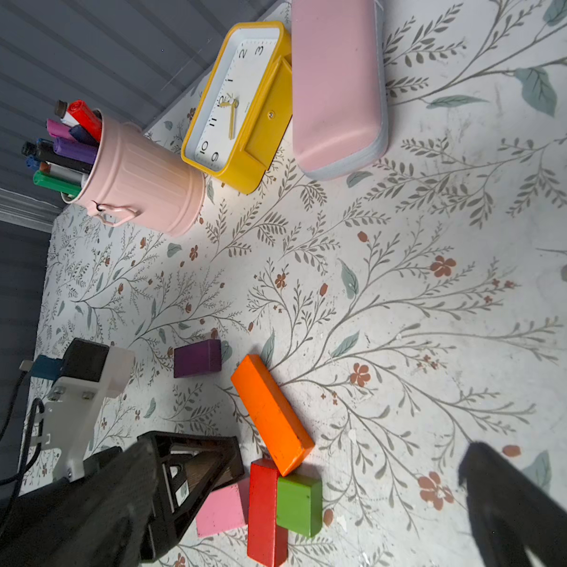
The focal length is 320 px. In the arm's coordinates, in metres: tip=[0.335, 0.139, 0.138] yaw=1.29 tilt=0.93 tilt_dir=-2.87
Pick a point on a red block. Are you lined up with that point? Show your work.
Red block: at (268, 538)
Going straight down, the gripper lands at: (434, 418)
Error right in the picture ≈ -0.122 m
Error up in the picture ≈ -0.084 m
Picture right, in the arm's axes = (cos(yaw), sin(yaw)) = (cos(1.29), sin(1.29)) = (0.277, 0.961)
Picture up, in the arm's axes = (-sin(yaw), cos(yaw)) = (-0.961, 0.277)
Move = error right × picture right + error up × picture up = -0.122 × (0.277, 0.961) + (-0.084) × (-0.961, 0.277) = (0.047, -0.141) m
Goal = tip + move = (0.335, 0.139) + (0.047, -0.141) = (0.382, -0.002) m
Length of the move = √(0.047² + (-0.141)²) = 0.149 m
Lined up (within 0.02 m)? 0.149 ≥ 0.02, so no
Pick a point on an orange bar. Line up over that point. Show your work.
Orange bar: at (287, 440)
Going straight down, the gripper lands at: (434, 418)
Error right in the picture ≈ -0.104 m
Error up in the picture ≈ -0.021 m
Picture right, in the arm's axes = (cos(yaw), sin(yaw)) = (cos(1.29), sin(1.29)) = (0.277, 0.961)
Picture up, in the arm's axes = (-sin(yaw), cos(yaw)) = (-0.961, 0.277)
Move = error right × picture right + error up × picture up = -0.104 × (0.277, 0.961) + (-0.021) × (-0.961, 0.277) = (-0.009, -0.106) m
Goal = tip + move = (0.335, 0.139) + (-0.009, -0.106) = (0.326, 0.033) m
Length of the move = √((-0.009)² + (-0.106)²) = 0.106 m
Lined up already (within 0.02 m)? 0.106 ≥ 0.02, so no
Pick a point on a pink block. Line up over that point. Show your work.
Pink block: at (224, 509)
Going straight down, the gripper lands at: (434, 418)
Error right in the picture ≈ -0.170 m
Error up in the picture ≈ -0.075 m
Picture right, in the arm's axes = (cos(yaw), sin(yaw)) = (cos(1.29), sin(1.29)) = (0.277, 0.961)
Picture up, in the arm's axes = (-sin(yaw), cos(yaw)) = (-0.961, 0.277)
Move = error right × picture right + error up × picture up = -0.170 × (0.277, 0.961) + (-0.075) × (-0.961, 0.277) = (0.025, -0.184) m
Goal = tip + move = (0.335, 0.139) + (0.025, -0.184) = (0.360, -0.045) m
Length of the move = √(0.025² + (-0.184)²) = 0.186 m
Lined up already (within 0.02 m)? 0.186 ≥ 0.02, so no
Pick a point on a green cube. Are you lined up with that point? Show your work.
Green cube: at (300, 504)
Going straight down, the gripper lands at: (434, 418)
Error right in the picture ≈ -0.093 m
Error up in the picture ≈ -0.058 m
Picture right, in the arm's axes = (cos(yaw), sin(yaw)) = (cos(1.29), sin(1.29)) = (0.277, 0.961)
Picture up, in the arm's axes = (-sin(yaw), cos(yaw)) = (-0.961, 0.277)
Move = error right × picture right + error up × picture up = -0.093 × (0.277, 0.961) + (-0.058) × (-0.961, 0.277) = (0.030, -0.105) m
Goal = tip + move = (0.335, 0.139) + (0.030, -0.105) = (0.365, 0.034) m
Length of the move = √(0.030² + (-0.105)²) = 0.109 m
Lined up (within 0.02 m)? 0.109 ≥ 0.02, so no
